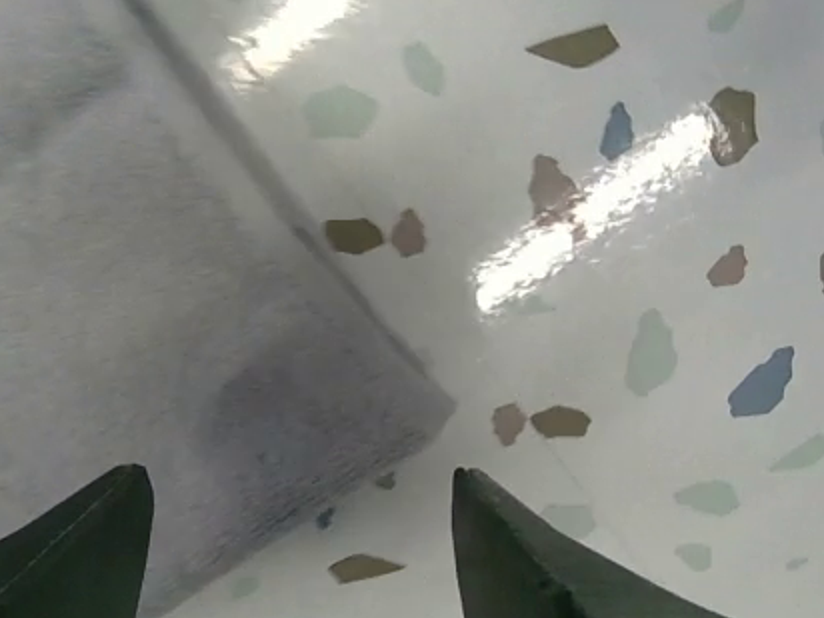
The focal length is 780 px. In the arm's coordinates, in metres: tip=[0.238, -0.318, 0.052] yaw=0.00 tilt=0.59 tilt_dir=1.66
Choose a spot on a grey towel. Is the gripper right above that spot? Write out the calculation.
Grey towel: pixel (23, 283)
Spot straight below the gripper: (313, 420)
Offset right in the image ≈ -0.065 m
Offset up in the image ≈ 0.032 m
Image right, in the arm's axes = (cos(yaw), sin(yaw)) = (cos(0.00), sin(0.00)) = (1.000, 0.000)
Image up, in the arm's axes = (-sin(yaw), cos(yaw)) = (0.000, 1.000)
Move = offset right · image right + offset up · image up = -0.065 · (1.000, 0.000) + 0.032 · (0.000, 1.000) = (-0.065, 0.032) m
Goal = tip + move = (0.238, -0.318) + (-0.065, 0.032) = (0.173, -0.286) m
Length of the move = √((-0.065)² + 0.032²) = 0.072 m
Lined up (within 0.02 m)? 0.072 ≥ 0.02, so no
